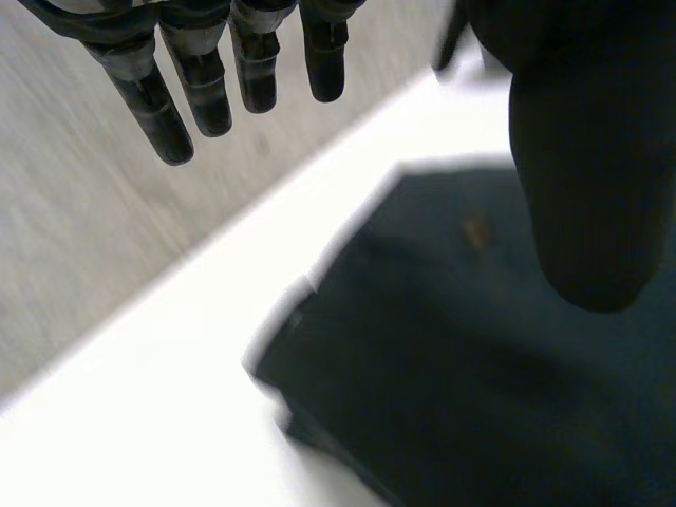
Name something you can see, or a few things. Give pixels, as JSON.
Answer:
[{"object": "cloth", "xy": [454, 360]}]

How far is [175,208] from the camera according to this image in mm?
620

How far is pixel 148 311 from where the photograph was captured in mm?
490

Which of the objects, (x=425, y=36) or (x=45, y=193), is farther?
(x=425, y=36)

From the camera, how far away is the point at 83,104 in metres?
0.535

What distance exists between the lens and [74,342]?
0.545 meters

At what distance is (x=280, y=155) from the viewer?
70.3 centimetres

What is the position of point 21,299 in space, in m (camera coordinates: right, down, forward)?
(-0.409, 0.055, 0.529)

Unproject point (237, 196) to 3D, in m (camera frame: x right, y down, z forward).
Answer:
(-0.165, -0.097, 0.671)

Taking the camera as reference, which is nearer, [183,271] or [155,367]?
[155,367]

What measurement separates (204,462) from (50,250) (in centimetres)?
43.8

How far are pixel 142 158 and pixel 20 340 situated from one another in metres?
0.287

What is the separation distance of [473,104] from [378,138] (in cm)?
13.5

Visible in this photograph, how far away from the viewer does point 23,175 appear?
1.678 ft

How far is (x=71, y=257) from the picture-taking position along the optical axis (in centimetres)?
55.3

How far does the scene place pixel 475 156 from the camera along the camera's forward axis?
38.5cm

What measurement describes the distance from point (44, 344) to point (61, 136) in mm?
276

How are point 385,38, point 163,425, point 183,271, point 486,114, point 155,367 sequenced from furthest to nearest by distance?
1. point 385,38
2. point 183,271
3. point 486,114
4. point 155,367
5. point 163,425
